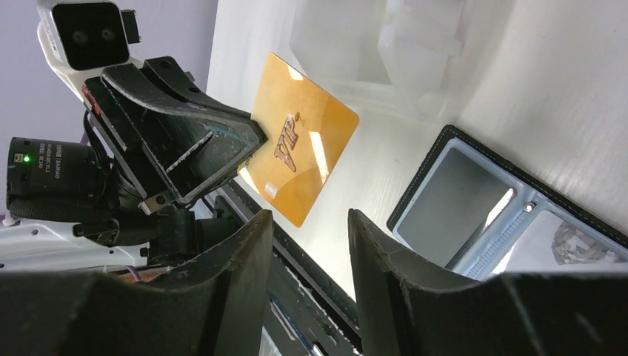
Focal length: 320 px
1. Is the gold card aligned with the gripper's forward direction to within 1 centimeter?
nope
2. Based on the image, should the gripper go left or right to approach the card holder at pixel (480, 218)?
right
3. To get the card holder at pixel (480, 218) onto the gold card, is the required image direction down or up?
up
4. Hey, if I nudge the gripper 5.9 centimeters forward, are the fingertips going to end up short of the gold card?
nope
